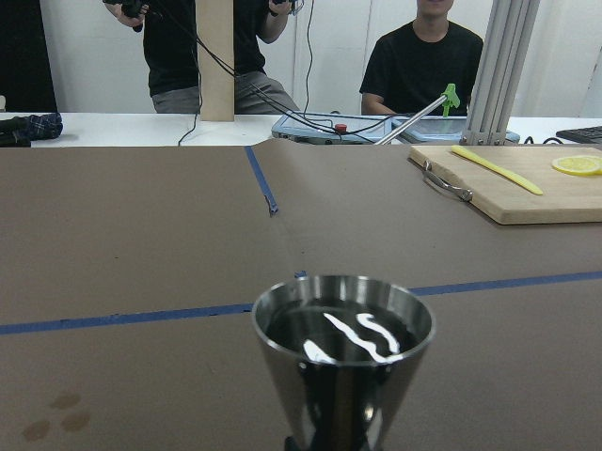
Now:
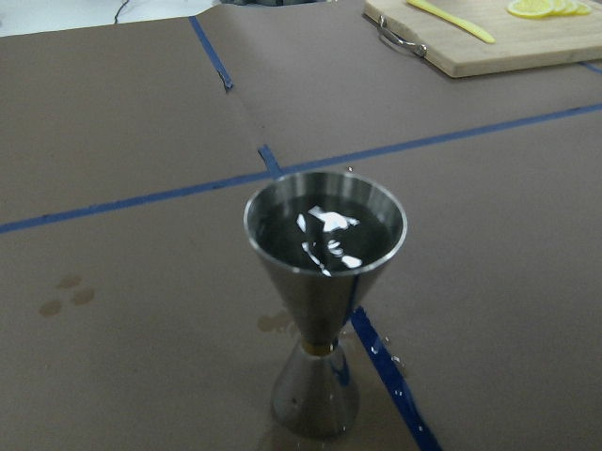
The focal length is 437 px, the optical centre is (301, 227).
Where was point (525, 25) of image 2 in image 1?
[572, 181]
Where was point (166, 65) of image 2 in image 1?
[215, 185]
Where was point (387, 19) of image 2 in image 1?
[432, 164]
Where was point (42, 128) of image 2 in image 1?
[85, 231]
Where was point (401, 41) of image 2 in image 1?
[446, 185]
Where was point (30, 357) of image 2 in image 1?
out of view
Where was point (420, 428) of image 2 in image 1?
out of view
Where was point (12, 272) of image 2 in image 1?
[10, 379]
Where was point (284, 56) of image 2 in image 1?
[330, 188]
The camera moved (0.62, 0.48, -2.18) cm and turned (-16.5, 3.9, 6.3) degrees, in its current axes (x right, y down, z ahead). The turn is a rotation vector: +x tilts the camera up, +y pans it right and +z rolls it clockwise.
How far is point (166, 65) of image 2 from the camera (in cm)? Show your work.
In image 1: (215, 185)
Lens distortion: small
Without the rotation = (215, 185) rotated by (16.5, -3.9, -6.3) degrees = (164, 62)
Shift in y = 62 − 65 = -3 px, too small to triangulate
Depth by eye ≈ 49.3 cm
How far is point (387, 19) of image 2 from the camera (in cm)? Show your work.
In image 1: (432, 164)
Lens distortion: small
Without the rotation = (432, 164) rotated by (16.5, -3.9, -6.3) degrees = (395, 15)
Shift in x = 395 − 387 = 8 px, too small to triangulate
Depth by eye ≈ 56.5 cm
